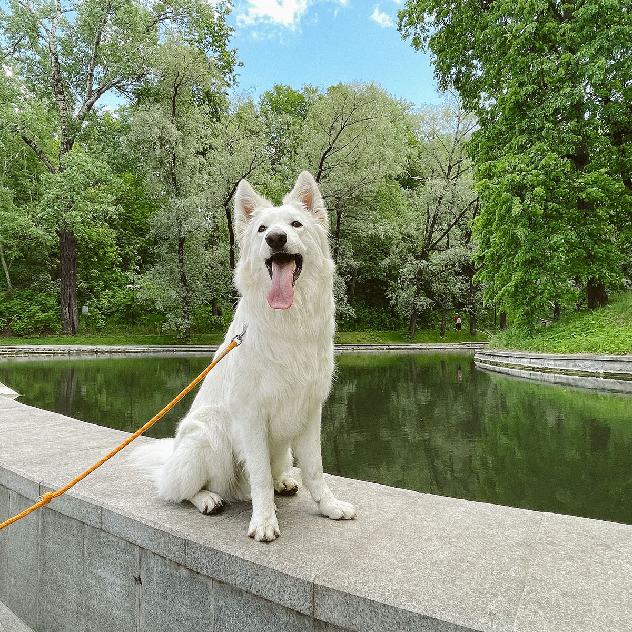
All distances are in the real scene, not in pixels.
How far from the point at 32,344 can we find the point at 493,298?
19.7 metres

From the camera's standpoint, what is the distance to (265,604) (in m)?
1.61

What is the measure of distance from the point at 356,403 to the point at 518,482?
4.08 meters

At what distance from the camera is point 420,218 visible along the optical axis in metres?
26.8

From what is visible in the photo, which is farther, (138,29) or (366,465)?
(138,29)

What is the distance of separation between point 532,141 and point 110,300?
21558 millimetres

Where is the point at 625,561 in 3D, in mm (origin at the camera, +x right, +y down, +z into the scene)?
(1135, 897, 1597)

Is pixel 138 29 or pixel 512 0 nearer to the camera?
pixel 512 0

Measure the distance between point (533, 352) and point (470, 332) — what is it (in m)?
14.4

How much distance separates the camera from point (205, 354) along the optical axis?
1791cm

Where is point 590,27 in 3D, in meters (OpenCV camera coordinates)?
(7.55, -7.96, 12.02)

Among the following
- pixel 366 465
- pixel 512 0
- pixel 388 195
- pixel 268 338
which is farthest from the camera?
pixel 388 195

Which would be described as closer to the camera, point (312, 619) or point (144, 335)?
point (312, 619)

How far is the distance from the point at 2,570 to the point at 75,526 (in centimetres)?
95

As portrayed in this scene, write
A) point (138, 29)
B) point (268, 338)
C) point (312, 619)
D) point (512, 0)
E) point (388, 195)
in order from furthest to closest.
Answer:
1. point (388, 195)
2. point (138, 29)
3. point (512, 0)
4. point (268, 338)
5. point (312, 619)

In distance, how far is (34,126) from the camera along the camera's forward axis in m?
20.5

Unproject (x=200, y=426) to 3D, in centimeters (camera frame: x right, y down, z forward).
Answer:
(-59, 56, 223)

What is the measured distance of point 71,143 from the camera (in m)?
22.3

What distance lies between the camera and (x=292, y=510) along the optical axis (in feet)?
7.53

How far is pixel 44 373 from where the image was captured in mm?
11859

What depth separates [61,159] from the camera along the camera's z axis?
20141 millimetres

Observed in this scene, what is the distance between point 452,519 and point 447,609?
795 millimetres

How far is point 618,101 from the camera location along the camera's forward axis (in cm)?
1270
